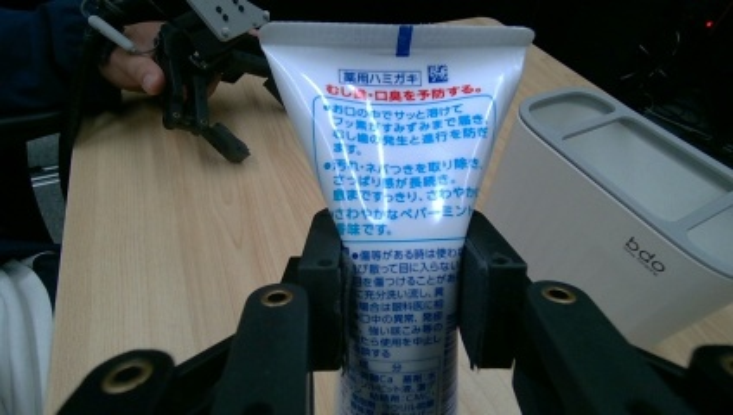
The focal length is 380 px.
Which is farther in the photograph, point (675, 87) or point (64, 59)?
point (675, 87)

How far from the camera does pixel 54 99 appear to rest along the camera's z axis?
358 millimetres

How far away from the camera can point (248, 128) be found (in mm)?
392

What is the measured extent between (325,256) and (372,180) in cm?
1.8

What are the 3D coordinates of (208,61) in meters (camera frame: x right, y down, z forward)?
(-0.138, -0.128, 0.329)

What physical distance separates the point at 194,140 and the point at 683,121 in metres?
2.13

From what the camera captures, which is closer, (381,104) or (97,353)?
(381,104)

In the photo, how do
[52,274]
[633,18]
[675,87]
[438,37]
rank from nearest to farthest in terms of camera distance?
[438,37], [52,274], [633,18], [675,87]

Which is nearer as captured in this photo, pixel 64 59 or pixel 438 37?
pixel 438 37

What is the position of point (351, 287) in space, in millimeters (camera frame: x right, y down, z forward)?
(-3, 18, 82)

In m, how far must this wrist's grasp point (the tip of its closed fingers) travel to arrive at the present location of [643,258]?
0.15

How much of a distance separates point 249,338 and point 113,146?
393 mm

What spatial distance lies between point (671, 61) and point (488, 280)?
214.5cm

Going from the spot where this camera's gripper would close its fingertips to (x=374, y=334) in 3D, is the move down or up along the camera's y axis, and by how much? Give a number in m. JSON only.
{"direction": "down", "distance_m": 0.021}

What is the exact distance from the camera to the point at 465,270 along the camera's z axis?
8.1 cm

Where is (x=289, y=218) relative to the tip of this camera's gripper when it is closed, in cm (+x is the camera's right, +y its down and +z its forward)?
(-7.3, 0.3, 20.2)

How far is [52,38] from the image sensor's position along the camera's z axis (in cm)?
33.1

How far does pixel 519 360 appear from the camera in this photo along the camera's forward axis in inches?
2.86

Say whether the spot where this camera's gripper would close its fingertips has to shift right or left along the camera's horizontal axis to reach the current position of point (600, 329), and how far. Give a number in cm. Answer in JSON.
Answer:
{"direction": "right", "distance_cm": 2.8}

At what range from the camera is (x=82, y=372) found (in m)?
0.23

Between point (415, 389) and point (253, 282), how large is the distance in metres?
0.21

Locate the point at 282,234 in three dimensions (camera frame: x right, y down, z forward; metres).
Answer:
(-0.067, 0.022, 0.304)

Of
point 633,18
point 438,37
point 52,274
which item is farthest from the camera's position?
point 633,18

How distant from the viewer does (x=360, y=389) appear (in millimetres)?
87

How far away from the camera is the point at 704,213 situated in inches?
7.32

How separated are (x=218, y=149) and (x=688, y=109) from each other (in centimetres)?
224.6

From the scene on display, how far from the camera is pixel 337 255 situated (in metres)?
0.07
